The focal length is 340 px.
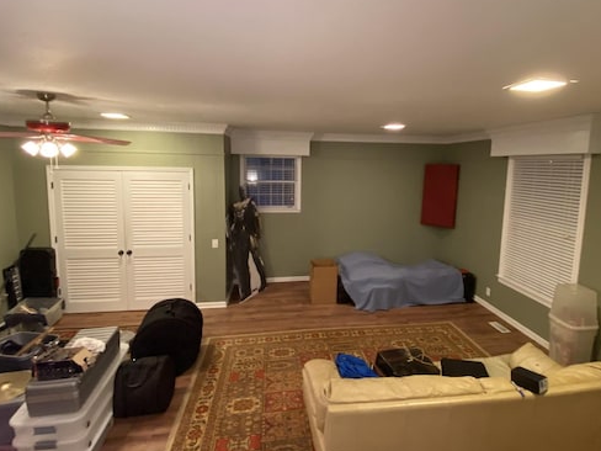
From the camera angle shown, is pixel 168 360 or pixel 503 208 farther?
pixel 503 208

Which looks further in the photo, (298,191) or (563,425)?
(298,191)

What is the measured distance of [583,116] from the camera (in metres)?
3.03

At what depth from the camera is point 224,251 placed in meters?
5.08

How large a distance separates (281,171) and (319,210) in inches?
38.4

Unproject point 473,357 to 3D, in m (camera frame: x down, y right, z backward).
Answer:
(1.47, 1.96, -3.77)

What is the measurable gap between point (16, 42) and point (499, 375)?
3815 mm

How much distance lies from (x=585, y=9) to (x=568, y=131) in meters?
2.84

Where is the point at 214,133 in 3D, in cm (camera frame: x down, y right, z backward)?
(-129, -117, -465)

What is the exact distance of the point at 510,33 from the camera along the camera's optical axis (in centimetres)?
123

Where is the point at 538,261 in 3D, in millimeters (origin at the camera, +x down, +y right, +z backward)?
(440, 2983, -4026)

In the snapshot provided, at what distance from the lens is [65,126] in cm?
266

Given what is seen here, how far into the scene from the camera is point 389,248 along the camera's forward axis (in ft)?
20.6

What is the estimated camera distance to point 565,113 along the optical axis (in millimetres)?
3013

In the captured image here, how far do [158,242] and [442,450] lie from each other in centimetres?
415

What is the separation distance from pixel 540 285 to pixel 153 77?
15.3 ft

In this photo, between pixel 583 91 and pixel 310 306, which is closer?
pixel 583 91

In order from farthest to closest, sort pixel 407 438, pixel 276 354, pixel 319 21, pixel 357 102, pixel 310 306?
pixel 310 306 > pixel 276 354 > pixel 357 102 > pixel 407 438 > pixel 319 21

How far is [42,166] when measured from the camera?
4586 mm

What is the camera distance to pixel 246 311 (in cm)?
506

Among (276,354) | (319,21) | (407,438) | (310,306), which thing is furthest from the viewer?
(310,306)

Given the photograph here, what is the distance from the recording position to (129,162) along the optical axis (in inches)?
181

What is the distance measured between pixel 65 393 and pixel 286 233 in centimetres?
395
